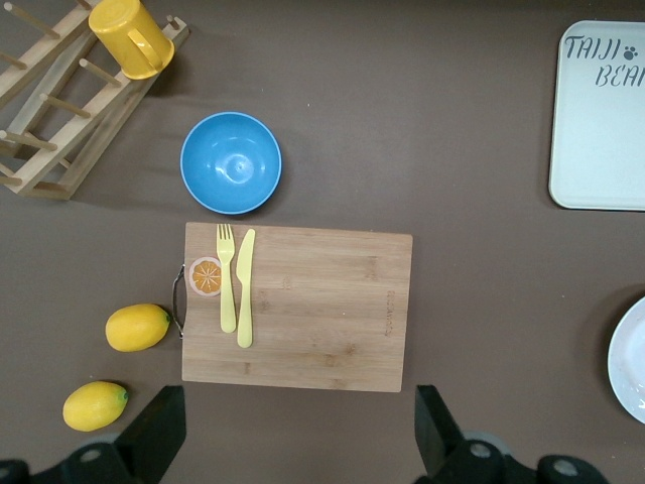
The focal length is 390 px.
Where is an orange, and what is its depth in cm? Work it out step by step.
Position in the image: (205, 274)
Edge pixels: (204, 257), (204, 295)
Apparent span = 295 − 257 = 38 px
Actual span ≈ 5.6 cm
Depth = focal length × actual span ÷ apparent span = 390 × 5.6 ÷ 38 = 57.5 cm
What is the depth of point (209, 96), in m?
0.56
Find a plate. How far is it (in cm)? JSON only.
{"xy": [626, 362], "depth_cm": 57.9}
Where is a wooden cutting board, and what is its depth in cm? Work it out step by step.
Position in the image: (330, 289)
Edge pixels: (187, 301), (406, 313)
Apparent span = √((406 − 187)² + (313 − 301)²) = 219 px
Actual span ≈ 32.2 cm
Depth = focal length × actual span ÷ apparent span = 390 × 32.2 ÷ 219 = 57.3 cm
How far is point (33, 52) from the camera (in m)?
0.49
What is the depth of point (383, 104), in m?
0.57
